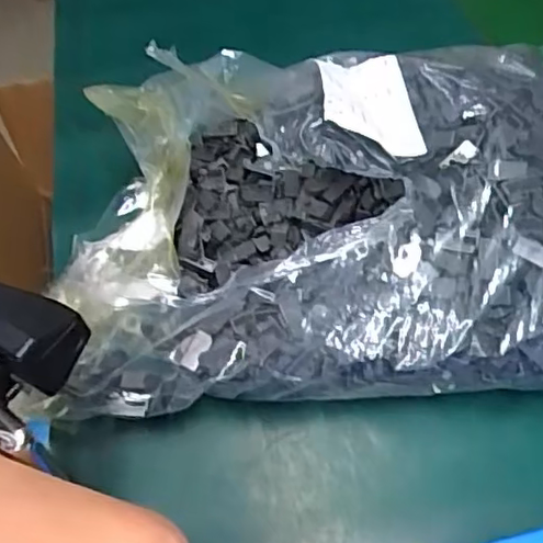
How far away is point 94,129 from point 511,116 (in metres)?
0.303

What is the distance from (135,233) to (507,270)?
211 mm

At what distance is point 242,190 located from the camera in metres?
0.417

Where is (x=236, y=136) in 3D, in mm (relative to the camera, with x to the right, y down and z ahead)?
(-22, -90, 440)

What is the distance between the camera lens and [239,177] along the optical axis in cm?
42.1

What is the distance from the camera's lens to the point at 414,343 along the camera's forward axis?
0.330m

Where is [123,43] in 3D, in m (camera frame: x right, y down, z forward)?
(-0.123, -0.193, 0.561)

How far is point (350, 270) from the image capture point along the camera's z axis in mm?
334

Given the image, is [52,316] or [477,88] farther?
[477,88]

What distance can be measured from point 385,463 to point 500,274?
12.0cm

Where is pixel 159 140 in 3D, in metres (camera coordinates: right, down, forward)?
(-0.062, -0.074, 0.375)

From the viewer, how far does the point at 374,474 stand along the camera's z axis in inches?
14.02

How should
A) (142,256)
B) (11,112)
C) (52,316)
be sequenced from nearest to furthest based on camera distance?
(52,316), (142,256), (11,112)

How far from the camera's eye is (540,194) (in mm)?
337

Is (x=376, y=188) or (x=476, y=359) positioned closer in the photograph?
(x=476, y=359)

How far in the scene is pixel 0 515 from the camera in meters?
0.208

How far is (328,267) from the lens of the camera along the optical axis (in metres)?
0.335

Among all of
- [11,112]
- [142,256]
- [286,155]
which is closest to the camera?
[286,155]

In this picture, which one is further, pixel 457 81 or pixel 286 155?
pixel 457 81

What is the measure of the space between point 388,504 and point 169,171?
8.62 inches

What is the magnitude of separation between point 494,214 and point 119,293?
21.1 cm

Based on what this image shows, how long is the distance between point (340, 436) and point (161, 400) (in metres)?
0.099

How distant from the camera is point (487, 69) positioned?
1.287 ft
